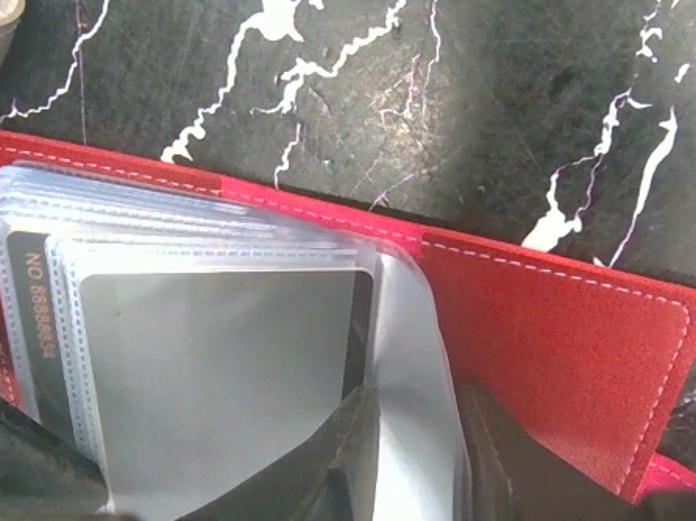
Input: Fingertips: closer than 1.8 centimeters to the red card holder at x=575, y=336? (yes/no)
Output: no
